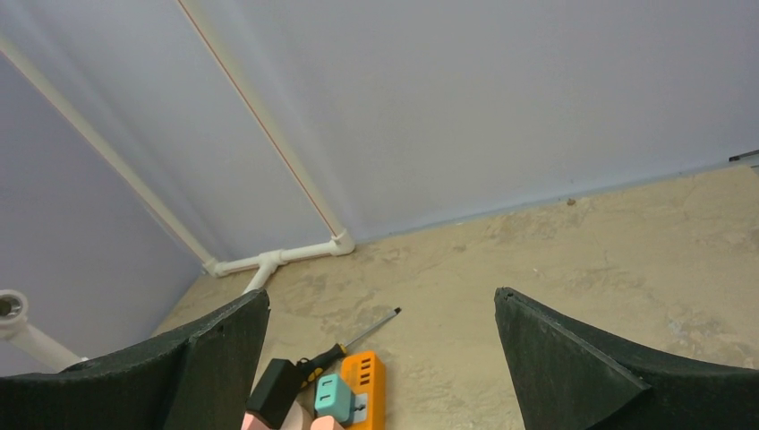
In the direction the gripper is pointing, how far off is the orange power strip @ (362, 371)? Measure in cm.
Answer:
Along the tool axis, the orange power strip @ (362, 371) sits beyond the tool tip by 11.4 cm.
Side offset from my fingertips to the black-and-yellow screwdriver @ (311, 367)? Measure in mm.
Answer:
The TCP must translate sideways to align with the black-and-yellow screwdriver @ (311, 367), by 101 mm left.
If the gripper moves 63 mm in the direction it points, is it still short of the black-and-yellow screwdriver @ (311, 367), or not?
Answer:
Yes.
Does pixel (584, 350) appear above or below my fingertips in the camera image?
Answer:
Pixel (584, 350) appears below the fingertips in the camera image.
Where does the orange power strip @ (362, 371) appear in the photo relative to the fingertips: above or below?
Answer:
The orange power strip @ (362, 371) appears below the fingertips in the photo.
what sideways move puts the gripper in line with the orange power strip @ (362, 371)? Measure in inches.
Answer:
For the fingers to line up with the orange power strip @ (362, 371), the hand should shift 1.1 in left.
